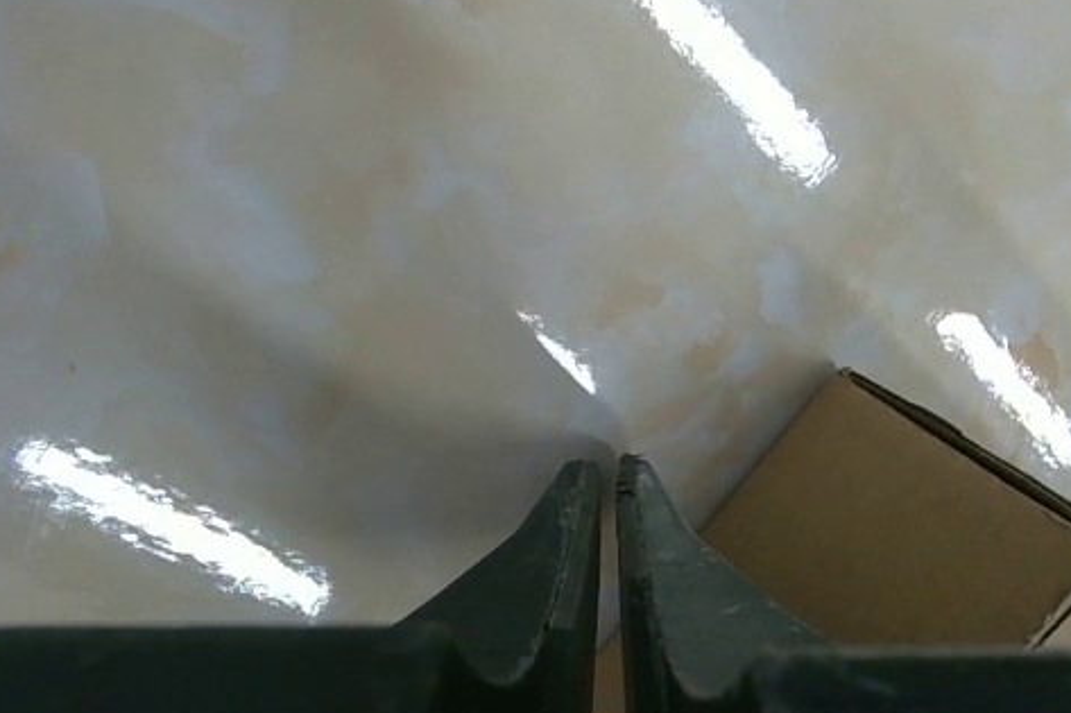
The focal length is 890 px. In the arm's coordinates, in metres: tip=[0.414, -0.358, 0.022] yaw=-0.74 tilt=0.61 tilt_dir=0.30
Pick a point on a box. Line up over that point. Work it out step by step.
Box: pixel (895, 528)
Going straight down, the gripper lands at: (599, 473)
Offset right in the image ≈ 0.033 m
Offset up in the image ≈ 0.002 m
Image right, in the arm's axes = (cos(yaw), sin(yaw)) = (cos(-0.74), sin(-0.74)) = (0.738, -0.674)
Image up, in the arm's axes = (-sin(yaw), cos(yaw)) = (0.674, 0.738)
Move = offset right × image right + offset up × image up = 0.033 × (0.738, -0.674) + 0.002 × (0.674, 0.738) = (0.026, -0.021) m
New position = tip + move = (0.414, -0.358) + (0.026, -0.021) = (0.440, -0.379) m
Length of the move = √(0.026² + (-0.021)²) = 0.033 m
Lined up already (within 0.02 m)? 0.033 ≥ 0.02, so no
